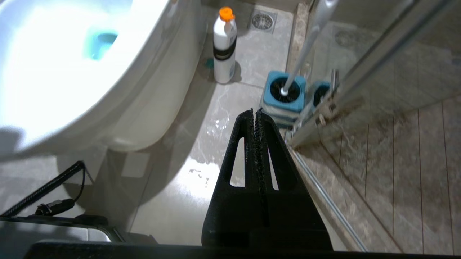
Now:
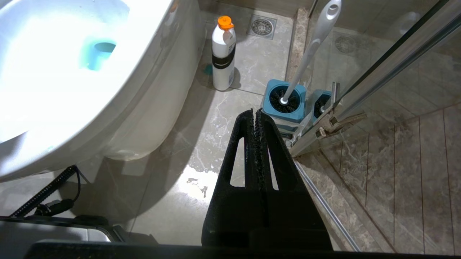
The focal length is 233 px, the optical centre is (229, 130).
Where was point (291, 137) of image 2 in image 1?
[291, 128]
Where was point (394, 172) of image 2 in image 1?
[393, 163]
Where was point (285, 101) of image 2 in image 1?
[285, 92]
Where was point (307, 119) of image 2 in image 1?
[307, 109]
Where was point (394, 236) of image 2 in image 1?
[393, 226]
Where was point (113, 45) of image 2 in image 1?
[115, 36]
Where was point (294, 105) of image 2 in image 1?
[294, 95]
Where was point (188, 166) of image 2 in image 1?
[190, 157]
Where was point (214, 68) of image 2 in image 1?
[215, 61]
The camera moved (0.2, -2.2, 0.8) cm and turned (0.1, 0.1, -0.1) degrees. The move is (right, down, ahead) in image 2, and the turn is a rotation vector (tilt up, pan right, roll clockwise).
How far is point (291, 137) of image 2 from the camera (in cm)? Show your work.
In image 1: (291, 128)
Lens distortion: small
Corrected for the turn = (291, 128) rotated by (-0.1, -0.1, 0.1) degrees = (291, 129)
Shift in y = 129 − 137 = -8 px, too small to triangulate
Depth ≈ 63.2 cm
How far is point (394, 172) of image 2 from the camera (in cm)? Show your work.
In image 1: (393, 163)
Lens distortion: small
Corrected for the turn = (393, 163) rotated by (-0.1, -0.1, 0.1) degrees = (392, 164)
Shift in y = 164 − 172 = -8 px, too small to triangulate
Depth ≈ 65.1 cm
